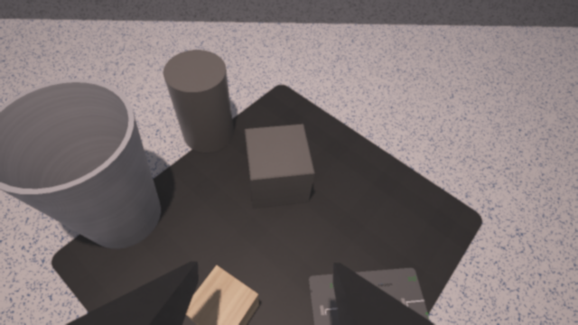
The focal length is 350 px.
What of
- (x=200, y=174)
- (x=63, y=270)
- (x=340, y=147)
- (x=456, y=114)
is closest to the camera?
(x=63, y=270)

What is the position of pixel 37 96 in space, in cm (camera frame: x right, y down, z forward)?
(-15.5, -4.1, 21.5)

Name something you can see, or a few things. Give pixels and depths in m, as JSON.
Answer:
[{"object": "cube", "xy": [278, 165], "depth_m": 0.269}, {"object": "cup", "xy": [69, 148], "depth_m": 0.250}, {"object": "block", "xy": [222, 301], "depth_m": 0.226}, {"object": "card", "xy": [385, 279], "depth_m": 0.273}, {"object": "cylinder", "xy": [200, 98], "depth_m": 0.271}]

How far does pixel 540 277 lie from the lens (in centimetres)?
28.3

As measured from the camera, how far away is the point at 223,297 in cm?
22.7

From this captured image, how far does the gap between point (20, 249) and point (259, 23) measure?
13.67 inches

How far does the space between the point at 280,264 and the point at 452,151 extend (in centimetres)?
20.9

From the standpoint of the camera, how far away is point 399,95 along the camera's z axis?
1.279ft

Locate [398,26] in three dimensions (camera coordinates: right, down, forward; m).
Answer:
(0.145, -0.180, 0.460)

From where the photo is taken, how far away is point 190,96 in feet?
0.877

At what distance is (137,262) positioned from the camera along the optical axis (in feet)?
0.888

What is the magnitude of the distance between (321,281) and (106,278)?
163 millimetres

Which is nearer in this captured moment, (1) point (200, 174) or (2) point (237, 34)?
(1) point (200, 174)

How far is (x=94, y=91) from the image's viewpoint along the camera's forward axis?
8.77 inches

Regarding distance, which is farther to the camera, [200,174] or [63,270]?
[200,174]

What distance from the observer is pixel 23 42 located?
402mm

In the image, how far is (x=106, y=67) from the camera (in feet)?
1.273

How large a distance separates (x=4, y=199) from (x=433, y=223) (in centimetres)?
36.7
